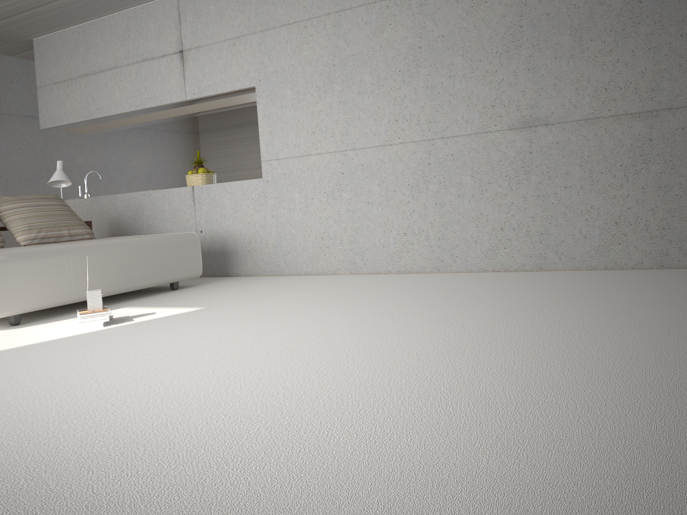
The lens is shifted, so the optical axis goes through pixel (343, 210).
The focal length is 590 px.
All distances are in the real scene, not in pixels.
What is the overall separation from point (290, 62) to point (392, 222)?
1911mm

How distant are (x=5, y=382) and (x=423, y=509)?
212 centimetres

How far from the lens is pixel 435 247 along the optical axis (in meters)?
5.28

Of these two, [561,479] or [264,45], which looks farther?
[264,45]

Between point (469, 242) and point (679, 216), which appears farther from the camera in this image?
point (469, 242)

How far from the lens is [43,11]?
6753mm

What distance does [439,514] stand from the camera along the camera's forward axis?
1.22 metres

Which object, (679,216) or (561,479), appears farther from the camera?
(679,216)

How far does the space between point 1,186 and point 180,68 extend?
3508 millimetres

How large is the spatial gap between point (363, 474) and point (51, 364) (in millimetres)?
2045

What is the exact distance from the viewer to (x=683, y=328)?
259cm

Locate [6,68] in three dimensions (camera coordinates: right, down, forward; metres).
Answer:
(-4.72, -1.99, 8.30)

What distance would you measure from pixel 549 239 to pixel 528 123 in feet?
3.16

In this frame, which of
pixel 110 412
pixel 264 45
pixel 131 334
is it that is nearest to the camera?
pixel 110 412

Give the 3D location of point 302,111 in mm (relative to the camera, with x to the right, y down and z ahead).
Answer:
(-401, -973, 5859)

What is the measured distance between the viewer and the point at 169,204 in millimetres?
6728

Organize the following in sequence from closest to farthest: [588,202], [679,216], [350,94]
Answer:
[679,216], [588,202], [350,94]

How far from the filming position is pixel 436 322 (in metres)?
3.13

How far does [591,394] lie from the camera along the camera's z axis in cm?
186

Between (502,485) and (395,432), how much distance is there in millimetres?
412

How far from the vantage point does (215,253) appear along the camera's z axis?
645cm

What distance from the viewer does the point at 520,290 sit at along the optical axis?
3.96 m

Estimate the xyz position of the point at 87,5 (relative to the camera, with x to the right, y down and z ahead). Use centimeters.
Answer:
(-288, -231, 667)
